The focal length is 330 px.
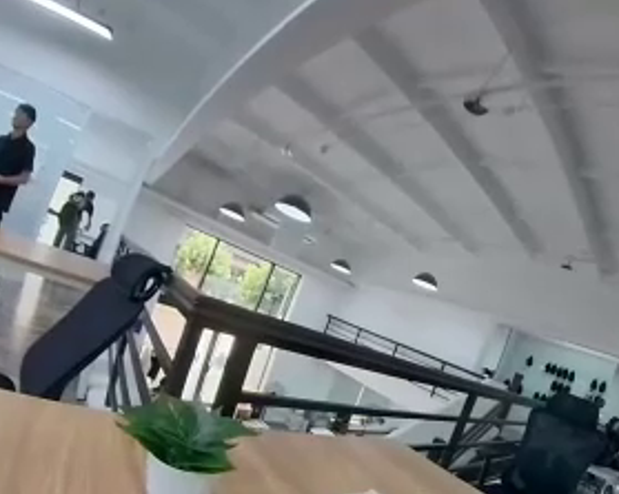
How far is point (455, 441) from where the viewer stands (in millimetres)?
1576

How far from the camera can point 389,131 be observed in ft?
14.462

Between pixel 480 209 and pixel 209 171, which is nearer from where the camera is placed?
pixel 480 209

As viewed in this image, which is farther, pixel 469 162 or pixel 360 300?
pixel 360 300

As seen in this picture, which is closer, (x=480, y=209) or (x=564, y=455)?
(x=564, y=455)

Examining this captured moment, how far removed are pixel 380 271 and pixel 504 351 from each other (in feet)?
9.305

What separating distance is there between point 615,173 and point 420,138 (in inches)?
93.14

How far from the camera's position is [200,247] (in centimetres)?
695.7

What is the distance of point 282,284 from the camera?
21.839ft

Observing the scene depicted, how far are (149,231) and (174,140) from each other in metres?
3.129

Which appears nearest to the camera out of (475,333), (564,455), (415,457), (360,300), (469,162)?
(415,457)

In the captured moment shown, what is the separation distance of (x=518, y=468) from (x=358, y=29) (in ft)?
8.252

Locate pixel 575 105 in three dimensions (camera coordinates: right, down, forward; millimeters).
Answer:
(2259, -1480, 2459)

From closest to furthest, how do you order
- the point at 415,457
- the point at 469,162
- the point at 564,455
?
the point at 415,457 < the point at 564,455 < the point at 469,162

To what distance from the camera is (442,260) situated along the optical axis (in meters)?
6.131

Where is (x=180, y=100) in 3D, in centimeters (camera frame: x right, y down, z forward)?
(-177.8, -198.7, 475.6)

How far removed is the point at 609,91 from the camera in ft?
6.881

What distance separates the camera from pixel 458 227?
5.573 m

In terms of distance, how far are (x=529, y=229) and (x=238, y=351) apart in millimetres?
5257

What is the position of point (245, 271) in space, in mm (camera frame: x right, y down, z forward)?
(-1240, 449, 6784)

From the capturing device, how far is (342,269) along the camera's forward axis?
21.494 feet

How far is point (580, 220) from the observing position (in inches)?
136.43

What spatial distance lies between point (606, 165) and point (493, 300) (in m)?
3.149
